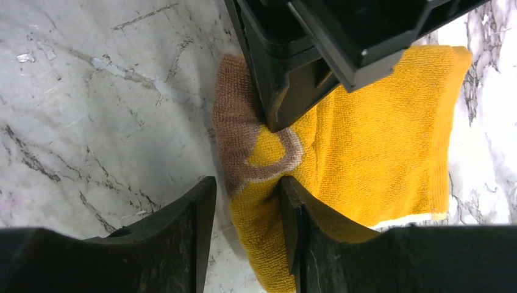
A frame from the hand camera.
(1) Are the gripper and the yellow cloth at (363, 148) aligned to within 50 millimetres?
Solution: no
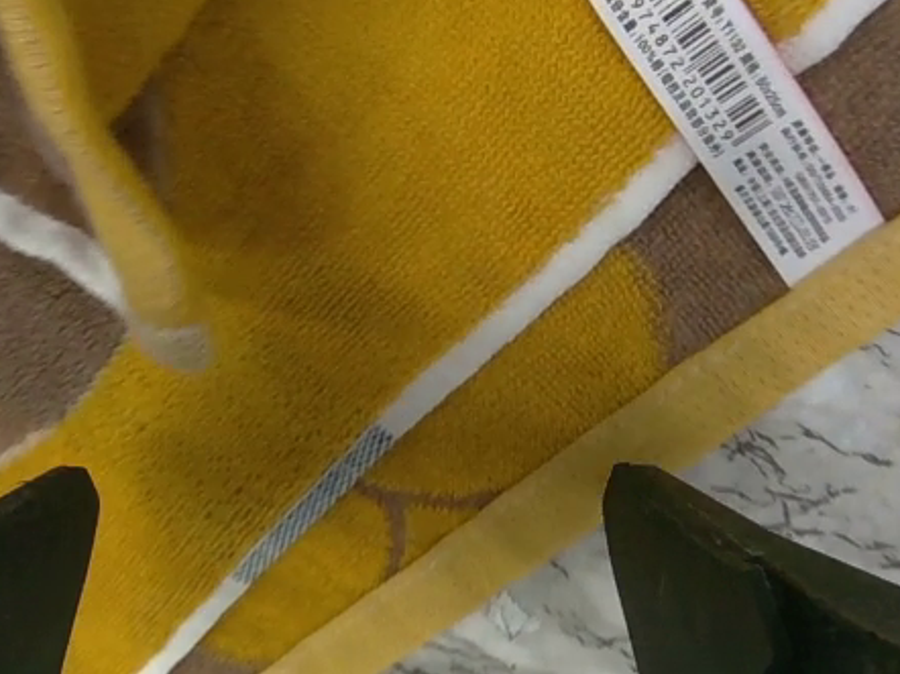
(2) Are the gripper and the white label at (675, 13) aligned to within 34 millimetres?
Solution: no
